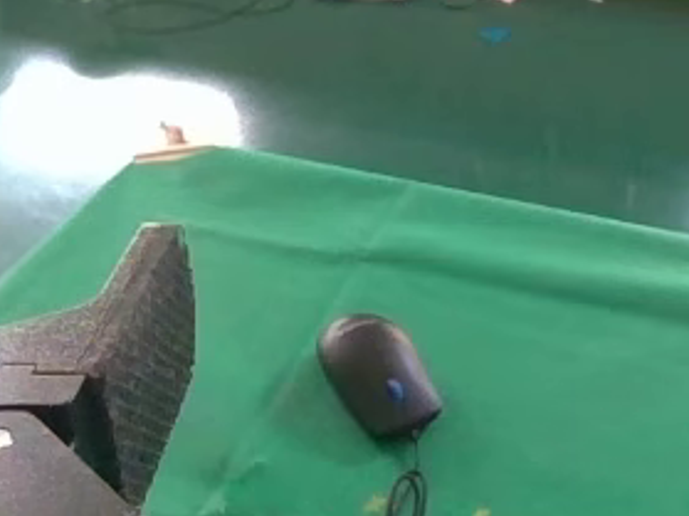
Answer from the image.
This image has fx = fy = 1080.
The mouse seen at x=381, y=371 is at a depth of 71 centimeters.
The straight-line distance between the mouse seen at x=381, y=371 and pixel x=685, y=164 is 185 centimeters.
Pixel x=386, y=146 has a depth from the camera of 246 centimeters.
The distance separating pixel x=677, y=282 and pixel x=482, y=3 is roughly 238 centimeters.
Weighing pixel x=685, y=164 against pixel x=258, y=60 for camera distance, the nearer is pixel x=685, y=164.
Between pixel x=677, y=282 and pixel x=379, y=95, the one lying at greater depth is pixel x=379, y=95.
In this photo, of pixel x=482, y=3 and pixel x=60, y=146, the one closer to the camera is pixel x=60, y=146.
